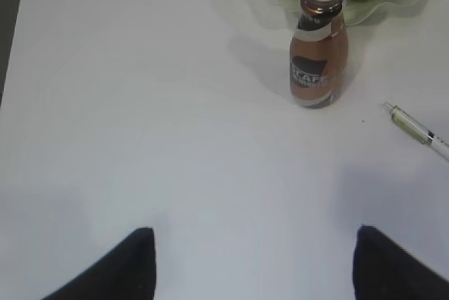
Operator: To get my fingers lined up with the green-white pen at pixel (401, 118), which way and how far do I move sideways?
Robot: Approximately 16.1 cm right.
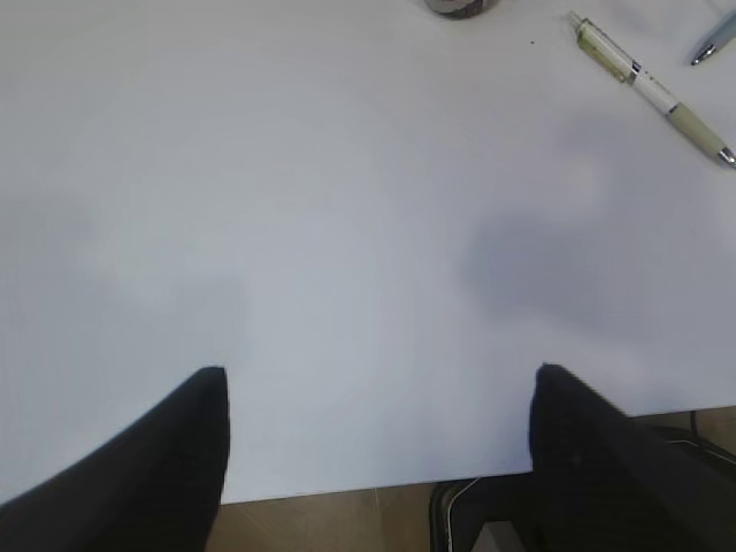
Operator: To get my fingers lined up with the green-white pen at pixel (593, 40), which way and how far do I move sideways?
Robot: Approximately 14.6 cm right.
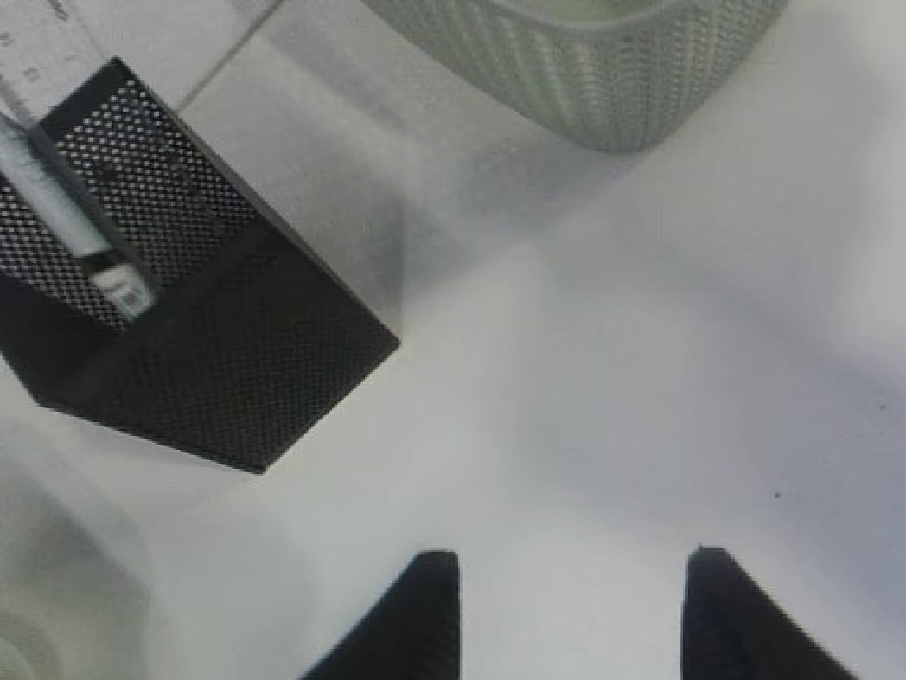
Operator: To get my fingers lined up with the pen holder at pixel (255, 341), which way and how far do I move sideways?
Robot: Approximately 9.1 cm left.
